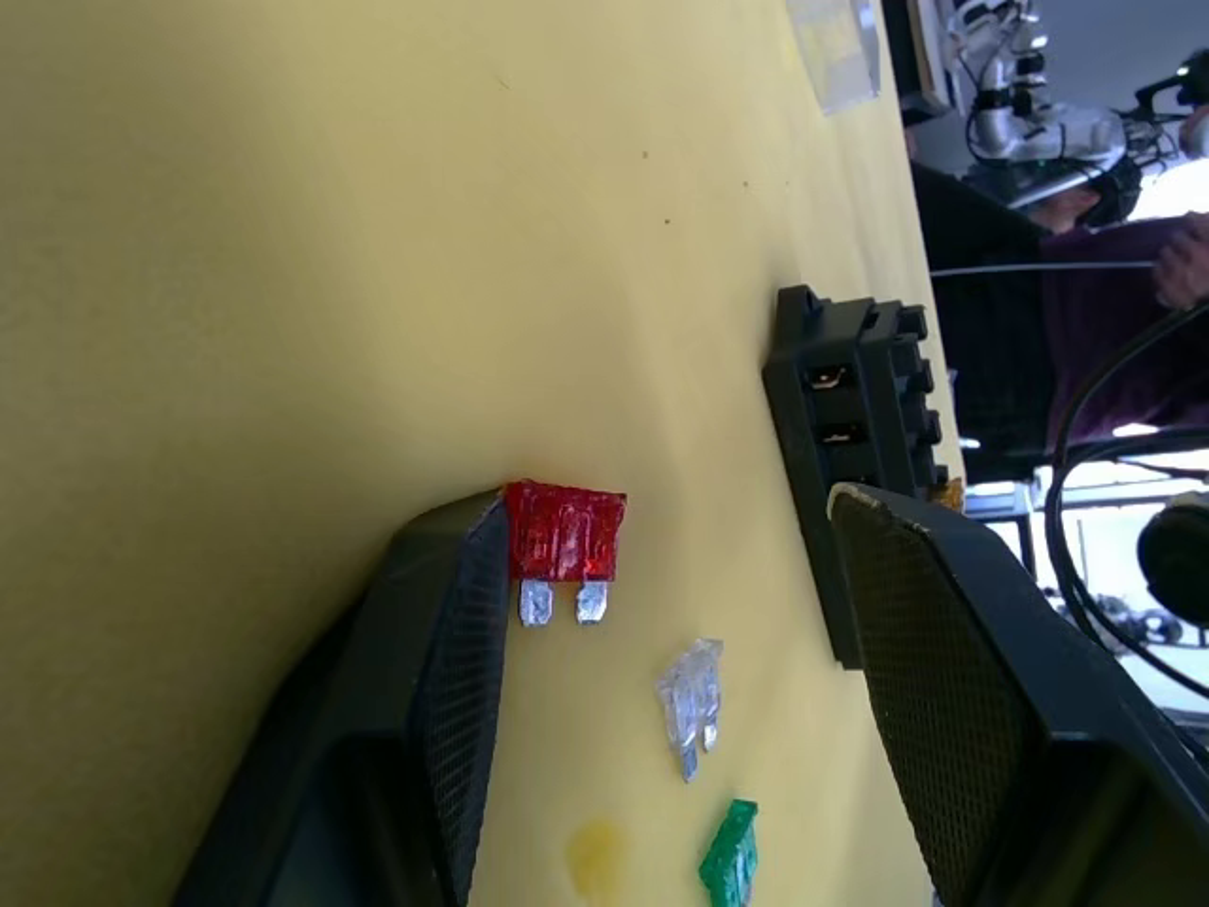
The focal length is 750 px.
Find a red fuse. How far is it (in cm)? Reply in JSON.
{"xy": [565, 535], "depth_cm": 9.8}
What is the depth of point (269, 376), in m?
0.065
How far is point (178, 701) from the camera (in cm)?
5.9
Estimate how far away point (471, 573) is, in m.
0.070
